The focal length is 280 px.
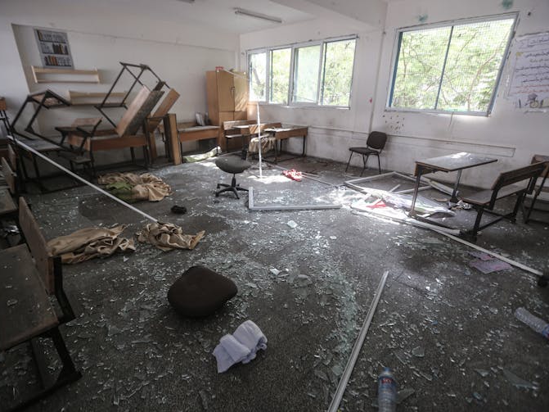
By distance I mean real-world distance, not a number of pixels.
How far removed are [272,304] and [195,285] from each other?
611 millimetres

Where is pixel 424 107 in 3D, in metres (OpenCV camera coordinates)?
(2.75, -1.81, 5.22)

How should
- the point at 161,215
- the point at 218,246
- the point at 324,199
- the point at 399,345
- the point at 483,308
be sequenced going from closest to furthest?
the point at 399,345 < the point at 483,308 < the point at 218,246 < the point at 161,215 < the point at 324,199

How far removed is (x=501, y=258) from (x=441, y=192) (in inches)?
84.8

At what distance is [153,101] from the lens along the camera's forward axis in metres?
4.64

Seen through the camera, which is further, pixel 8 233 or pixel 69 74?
pixel 69 74

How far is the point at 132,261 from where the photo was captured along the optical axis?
8.66 feet

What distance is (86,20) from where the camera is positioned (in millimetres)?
5098

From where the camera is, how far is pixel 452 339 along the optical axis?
6.31ft

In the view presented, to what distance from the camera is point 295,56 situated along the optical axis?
6.74 meters

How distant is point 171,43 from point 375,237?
21.1ft

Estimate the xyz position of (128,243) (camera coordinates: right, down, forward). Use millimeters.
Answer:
(-1528, 393, 2815)

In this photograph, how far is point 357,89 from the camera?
5899 mm

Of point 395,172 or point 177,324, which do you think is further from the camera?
point 395,172

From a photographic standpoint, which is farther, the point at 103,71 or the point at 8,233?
the point at 103,71

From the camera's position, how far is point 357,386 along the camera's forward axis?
1.59 metres

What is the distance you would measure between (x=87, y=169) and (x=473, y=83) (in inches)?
284

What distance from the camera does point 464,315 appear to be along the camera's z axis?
84.0 inches

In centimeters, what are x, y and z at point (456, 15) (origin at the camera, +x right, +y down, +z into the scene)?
(286, -302, 451)

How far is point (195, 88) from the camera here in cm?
719

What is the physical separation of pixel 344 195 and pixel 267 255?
86.6 inches

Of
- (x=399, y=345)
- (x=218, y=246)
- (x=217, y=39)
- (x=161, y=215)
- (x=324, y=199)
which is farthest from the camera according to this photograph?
(x=217, y=39)

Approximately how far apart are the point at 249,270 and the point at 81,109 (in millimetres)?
5313
